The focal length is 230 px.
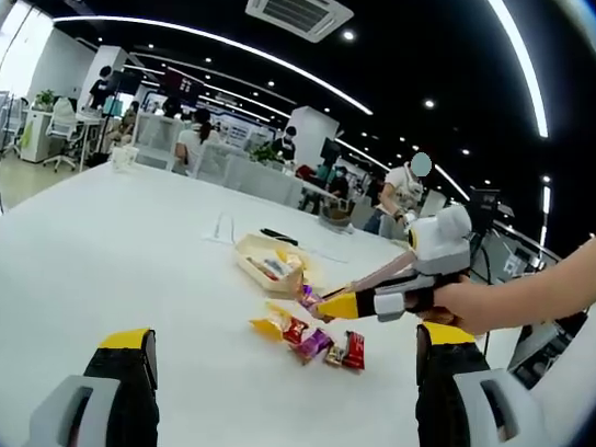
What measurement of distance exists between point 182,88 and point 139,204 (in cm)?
250.7

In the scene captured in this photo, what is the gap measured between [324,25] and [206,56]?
3658mm

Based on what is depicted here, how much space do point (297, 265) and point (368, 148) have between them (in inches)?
217.31

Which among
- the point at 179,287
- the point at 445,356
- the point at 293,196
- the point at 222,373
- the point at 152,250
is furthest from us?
the point at 293,196

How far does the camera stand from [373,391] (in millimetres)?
253

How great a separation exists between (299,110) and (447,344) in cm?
586.4

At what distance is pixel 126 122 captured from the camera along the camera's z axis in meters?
2.795

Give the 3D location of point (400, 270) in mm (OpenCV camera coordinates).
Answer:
(102, 46, 211)

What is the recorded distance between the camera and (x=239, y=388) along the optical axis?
0.199m

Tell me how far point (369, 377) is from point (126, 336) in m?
0.333

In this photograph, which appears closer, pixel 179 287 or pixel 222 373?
pixel 222 373

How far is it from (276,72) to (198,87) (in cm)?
263.2

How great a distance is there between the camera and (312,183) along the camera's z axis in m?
4.197

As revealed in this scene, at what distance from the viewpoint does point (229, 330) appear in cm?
27.9

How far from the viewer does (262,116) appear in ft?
18.330

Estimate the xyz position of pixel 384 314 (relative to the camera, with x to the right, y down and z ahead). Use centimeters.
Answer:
(8.5, 8.9, 20.4)

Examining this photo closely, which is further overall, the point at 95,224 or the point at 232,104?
the point at 232,104

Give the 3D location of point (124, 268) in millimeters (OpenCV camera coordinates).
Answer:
(-265, 71, 278)

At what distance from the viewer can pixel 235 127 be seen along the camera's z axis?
17.717 ft

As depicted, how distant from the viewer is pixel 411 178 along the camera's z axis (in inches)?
61.99

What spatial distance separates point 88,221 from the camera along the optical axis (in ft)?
1.045

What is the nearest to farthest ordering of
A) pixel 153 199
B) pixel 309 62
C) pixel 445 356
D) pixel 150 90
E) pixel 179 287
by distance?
pixel 445 356
pixel 179 287
pixel 153 199
pixel 309 62
pixel 150 90

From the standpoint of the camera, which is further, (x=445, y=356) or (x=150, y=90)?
(x=150, y=90)
